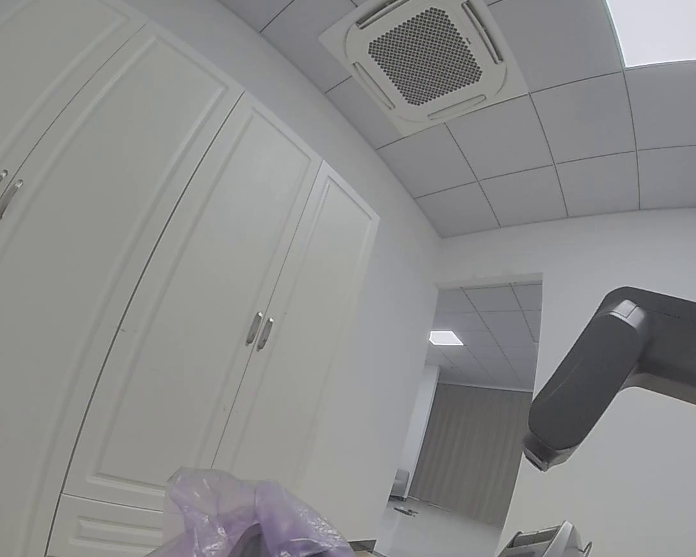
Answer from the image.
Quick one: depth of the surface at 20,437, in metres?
0.446 metres

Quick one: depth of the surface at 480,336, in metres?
5.034 metres

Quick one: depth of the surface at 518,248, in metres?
2.839 metres

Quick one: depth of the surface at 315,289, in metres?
1.214 metres

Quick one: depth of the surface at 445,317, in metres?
4.855 metres

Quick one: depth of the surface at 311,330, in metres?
1.170 metres

